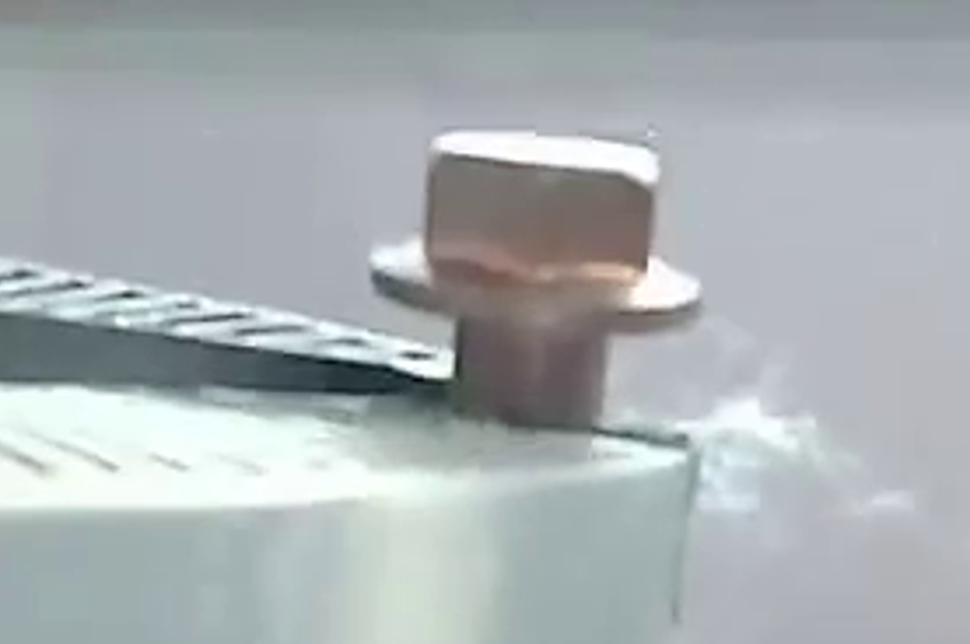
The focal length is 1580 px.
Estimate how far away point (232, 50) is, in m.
0.551
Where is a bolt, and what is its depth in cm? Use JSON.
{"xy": [534, 257], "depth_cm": 9.4}
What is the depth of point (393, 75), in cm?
52.7
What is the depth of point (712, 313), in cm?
50.5
